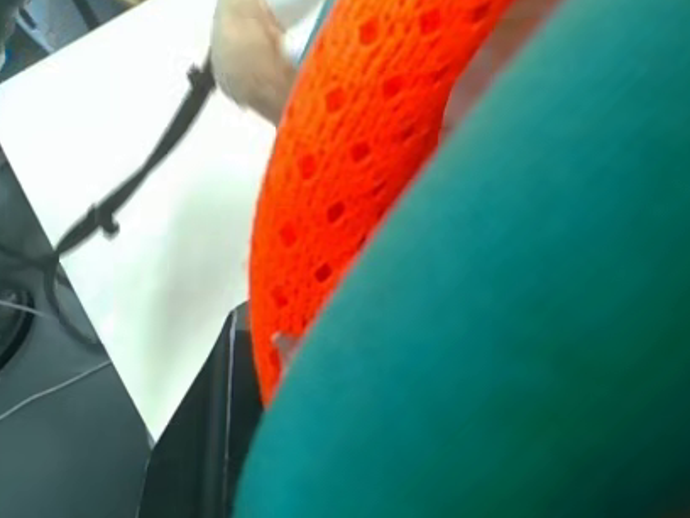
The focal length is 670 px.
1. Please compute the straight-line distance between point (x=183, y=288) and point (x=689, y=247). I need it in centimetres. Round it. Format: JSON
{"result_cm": 35}
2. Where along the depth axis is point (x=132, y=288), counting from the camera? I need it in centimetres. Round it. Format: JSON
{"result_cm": 39}
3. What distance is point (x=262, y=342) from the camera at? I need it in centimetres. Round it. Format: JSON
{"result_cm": 7}
